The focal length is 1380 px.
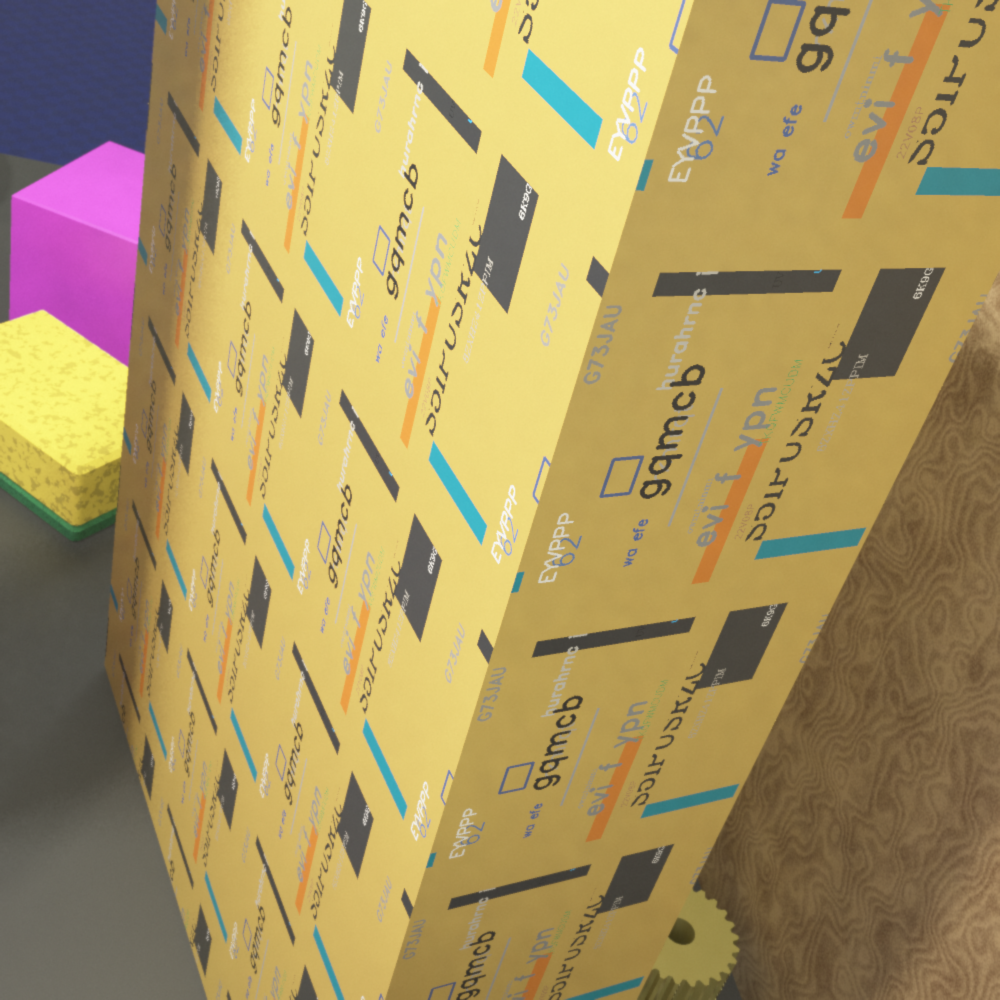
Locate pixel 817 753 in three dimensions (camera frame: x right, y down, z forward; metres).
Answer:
(0.081, 0.065, 0.354)

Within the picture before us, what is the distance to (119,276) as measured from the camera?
0.526 m

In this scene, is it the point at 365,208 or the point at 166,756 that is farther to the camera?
the point at 166,756

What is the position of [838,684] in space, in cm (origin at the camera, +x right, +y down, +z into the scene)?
(8.5, 4.6, 34.6)

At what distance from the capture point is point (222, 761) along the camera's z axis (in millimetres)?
315

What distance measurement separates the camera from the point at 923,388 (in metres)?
0.189

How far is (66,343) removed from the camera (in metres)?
0.505

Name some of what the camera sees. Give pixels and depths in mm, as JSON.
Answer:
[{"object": "sponge", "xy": [60, 424], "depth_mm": 467}]

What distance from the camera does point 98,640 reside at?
43.7cm

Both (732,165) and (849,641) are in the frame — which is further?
(849,641)

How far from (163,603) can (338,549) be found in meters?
0.131

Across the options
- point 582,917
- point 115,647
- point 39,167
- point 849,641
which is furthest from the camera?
point 39,167

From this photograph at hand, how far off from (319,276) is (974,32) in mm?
115

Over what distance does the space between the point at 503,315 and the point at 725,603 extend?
5.7 cm

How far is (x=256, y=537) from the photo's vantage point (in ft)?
0.907

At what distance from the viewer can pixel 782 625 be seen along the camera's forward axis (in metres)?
0.212

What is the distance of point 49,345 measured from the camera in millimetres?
502

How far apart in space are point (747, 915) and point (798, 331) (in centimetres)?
25.5
